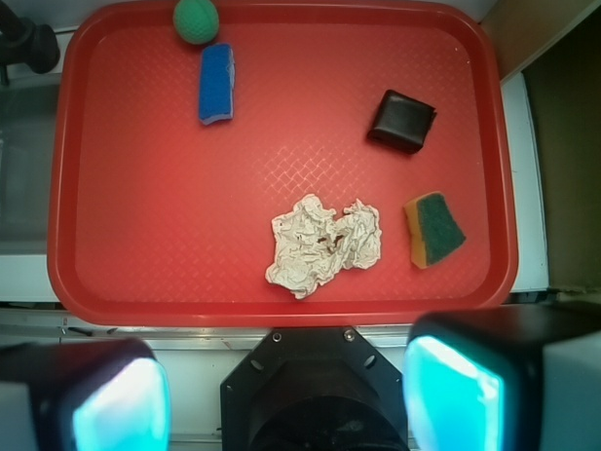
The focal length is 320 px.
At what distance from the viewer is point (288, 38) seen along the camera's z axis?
292 millimetres

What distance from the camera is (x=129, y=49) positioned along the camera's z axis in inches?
11.20

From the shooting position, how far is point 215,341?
267 millimetres

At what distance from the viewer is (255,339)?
0.879ft

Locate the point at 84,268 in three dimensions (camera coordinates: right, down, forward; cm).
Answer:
(-18.8, 3.7, 26.5)

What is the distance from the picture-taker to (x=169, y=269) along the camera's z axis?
0.269 metres

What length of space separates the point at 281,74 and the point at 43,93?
0.233 m

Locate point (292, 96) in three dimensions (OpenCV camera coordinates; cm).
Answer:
(-0.7, -11.5, 28.7)

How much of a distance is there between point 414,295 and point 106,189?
28.4cm

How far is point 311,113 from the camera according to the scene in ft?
0.940

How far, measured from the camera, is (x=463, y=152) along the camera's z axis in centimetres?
29.2

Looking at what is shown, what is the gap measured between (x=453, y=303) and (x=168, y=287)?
24.3 cm

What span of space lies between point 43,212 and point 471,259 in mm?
392

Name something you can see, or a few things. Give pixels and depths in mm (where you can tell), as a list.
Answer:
- tray (138, 235): 270 mm
- blue sponge (215, 83)
- green ball (195, 18)

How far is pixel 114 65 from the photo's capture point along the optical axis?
282mm
